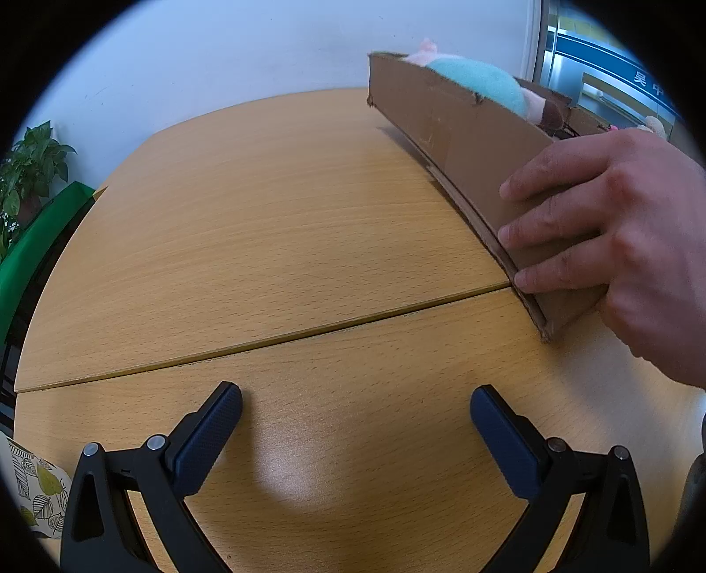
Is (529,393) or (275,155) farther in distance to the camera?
(275,155)

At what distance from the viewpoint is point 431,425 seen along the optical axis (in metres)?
0.105

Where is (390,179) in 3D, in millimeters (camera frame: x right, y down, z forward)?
(29, -105, 207)

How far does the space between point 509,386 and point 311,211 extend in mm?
160

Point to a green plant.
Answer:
(31, 167)

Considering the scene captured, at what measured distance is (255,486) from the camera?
90 mm

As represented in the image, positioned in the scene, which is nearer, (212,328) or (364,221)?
(212,328)

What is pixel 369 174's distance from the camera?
21.1 centimetres

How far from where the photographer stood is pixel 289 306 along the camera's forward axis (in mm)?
128

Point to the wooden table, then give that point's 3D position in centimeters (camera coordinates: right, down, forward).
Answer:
[265,212], at (-6.2, -6.5, 17.4)

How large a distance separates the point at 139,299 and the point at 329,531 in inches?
6.44

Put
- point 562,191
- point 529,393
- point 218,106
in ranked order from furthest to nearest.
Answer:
point 218,106 → point 529,393 → point 562,191

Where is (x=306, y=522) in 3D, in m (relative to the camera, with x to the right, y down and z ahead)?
(-0.020, 0.087, 0.081)

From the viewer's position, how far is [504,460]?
0.229 feet

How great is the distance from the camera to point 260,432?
10.3 centimetres

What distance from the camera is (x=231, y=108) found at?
1.646ft

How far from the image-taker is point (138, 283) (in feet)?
0.451

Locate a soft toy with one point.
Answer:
(481,81)

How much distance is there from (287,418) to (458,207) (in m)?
0.181

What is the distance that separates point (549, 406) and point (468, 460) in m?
0.055

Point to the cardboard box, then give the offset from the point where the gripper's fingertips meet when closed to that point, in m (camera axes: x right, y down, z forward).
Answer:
[445, 127], offset (0.065, -0.161, 0.024)
